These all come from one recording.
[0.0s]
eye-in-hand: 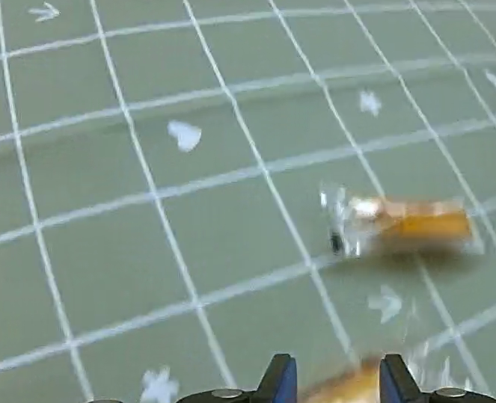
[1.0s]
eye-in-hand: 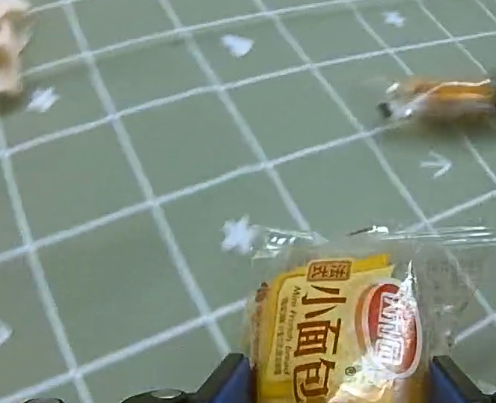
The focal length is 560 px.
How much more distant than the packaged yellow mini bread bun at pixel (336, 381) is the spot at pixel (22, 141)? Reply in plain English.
Along the optical axis, the spot at pixel (22, 141) is offset behind the packaged yellow mini bread bun at pixel (336, 381) by 10.1cm.
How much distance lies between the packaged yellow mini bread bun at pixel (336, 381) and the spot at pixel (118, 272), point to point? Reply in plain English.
The distance from the packaged yellow mini bread bun at pixel (336, 381) to the spot at pixel (118, 272) is 10.0cm.
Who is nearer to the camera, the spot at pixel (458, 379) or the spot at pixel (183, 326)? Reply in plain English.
Comparing the spot at pixel (458, 379) and the spot at pixel (183, 326), the smaller distance from the camera belongs to the spot at pixel (458, 379).
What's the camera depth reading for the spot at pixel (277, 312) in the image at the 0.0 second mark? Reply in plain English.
From the lens, the spot at pixel (277, 312) in the image at the 0.0 second mark is about 21.5cm away.
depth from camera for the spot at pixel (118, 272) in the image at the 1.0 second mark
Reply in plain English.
The spot at pixel (118, 272) in the image at the 1.0 second mark appears at a camera distance of 19.8cm.
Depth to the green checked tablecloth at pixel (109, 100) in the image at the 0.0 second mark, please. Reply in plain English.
The distance between the lens and the green checked tablecloth at pixel (109, 100) in the image at the 0.0 second mark is 24.9cm.
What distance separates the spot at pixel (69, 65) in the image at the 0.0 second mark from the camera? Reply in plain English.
The spot at pixel (69, 65) in the image at the 0.0 second mark has a depth from the camera of 25.4cm.
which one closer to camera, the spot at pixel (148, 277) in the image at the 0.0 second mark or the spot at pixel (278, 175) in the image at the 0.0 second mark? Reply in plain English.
In the depth comparison of the spot at pixel (148, 277) in the image at the 0.0 second mark and the spot at pixel (278, 175) in the image at the 0.0 second mark, the closer one is the spot at pixel (148, 277) in the image at the 0.0 second mark.
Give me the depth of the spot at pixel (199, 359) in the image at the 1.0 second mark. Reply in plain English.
Relative to the camera, the spot at pixel (199, 359) in the image at the 1.0 second mark sits at a depth of 18.3cm.
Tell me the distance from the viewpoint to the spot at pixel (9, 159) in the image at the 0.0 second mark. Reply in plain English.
The photo places the spot at pixel (9, 159) in the image at the 0.0 second mark at a depth of 22.3cm.
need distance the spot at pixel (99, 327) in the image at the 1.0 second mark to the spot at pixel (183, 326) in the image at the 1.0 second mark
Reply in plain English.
The spot at pixel (99, 327) in the image at the 1.0 second mark and the spot at pixel (183, 326) in the image at the 1.0 second mark sit about 3.0cm from each other.
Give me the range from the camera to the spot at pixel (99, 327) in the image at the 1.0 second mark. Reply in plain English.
The spot at pixel (99, 327) in the image at the 1.0 second mark has a depth from the camera of 18.5cm.
